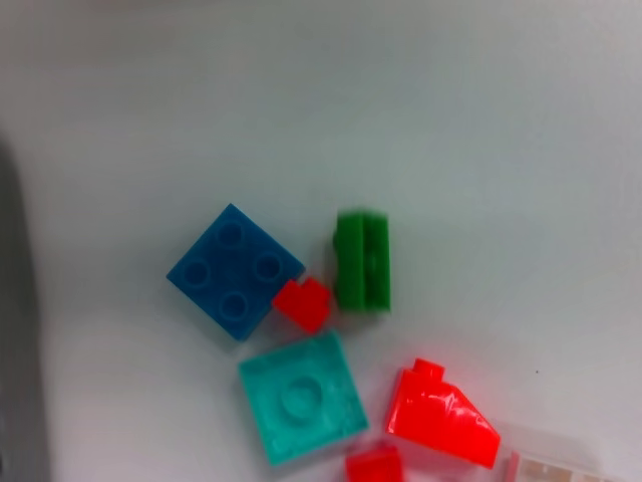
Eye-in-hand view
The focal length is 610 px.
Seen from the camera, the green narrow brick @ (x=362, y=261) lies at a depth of 182 millimetres.
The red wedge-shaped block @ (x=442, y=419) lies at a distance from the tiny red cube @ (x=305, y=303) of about 51 millimetres.
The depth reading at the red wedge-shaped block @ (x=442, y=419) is 174 millimetres.
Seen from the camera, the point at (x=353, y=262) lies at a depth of 181 millimetres.
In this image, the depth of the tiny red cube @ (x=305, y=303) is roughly 182 millimetres.
